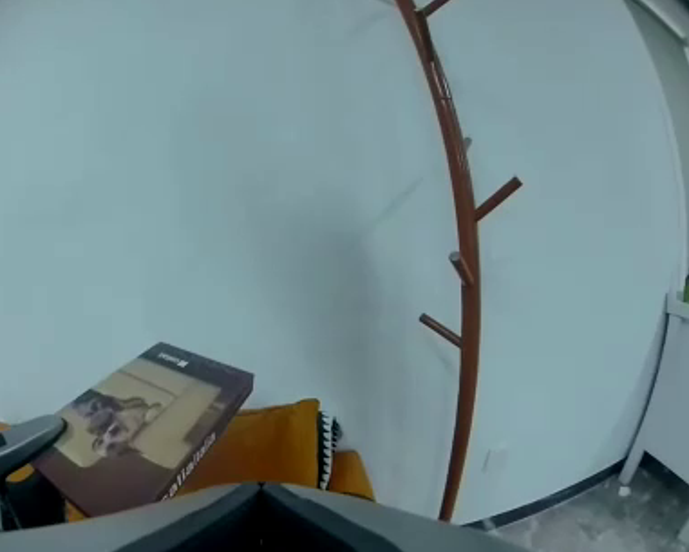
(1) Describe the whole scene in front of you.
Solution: A wooden coat stand with short pegs stands against a plain pale wall, and a mustard-coloured cushion or seat is below it to the left. A book with a picture on its cover is at the lower left, next to a grey gripper finger. On the right there is a grey floor and part of a white piece of furniture.
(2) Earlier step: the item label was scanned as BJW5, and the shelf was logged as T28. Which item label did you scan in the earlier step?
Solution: The item label scanned was BJW5.
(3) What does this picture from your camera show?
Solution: It shows a book by the gripper at the lower left, with mustard-coloured furnishings and a wooden coat stand in front of a pale wall.
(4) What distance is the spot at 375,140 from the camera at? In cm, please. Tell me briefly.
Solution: 58.4 centimetres, roughly.
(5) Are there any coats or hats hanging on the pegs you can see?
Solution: No, the pegs in view have no coats or hats on them.
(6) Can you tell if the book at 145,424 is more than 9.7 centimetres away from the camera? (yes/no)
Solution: yes
